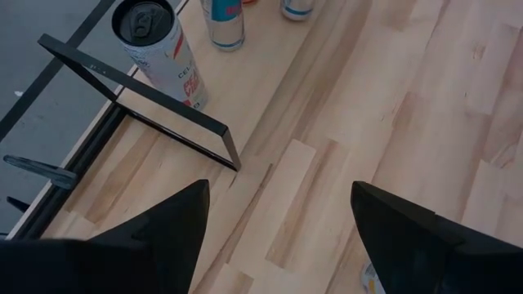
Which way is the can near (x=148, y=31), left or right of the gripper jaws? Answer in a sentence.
Relative to my fingers, the can near (x=148, y=31) is on my left.
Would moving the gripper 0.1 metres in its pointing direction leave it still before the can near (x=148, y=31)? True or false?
True.
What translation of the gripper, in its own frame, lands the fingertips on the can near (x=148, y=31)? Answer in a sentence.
The fingertips will meet the can near (x=148, y=31) after a gripper-frame move of 0.110 metres left, 0.074 metres up and 0.152 metres forward.
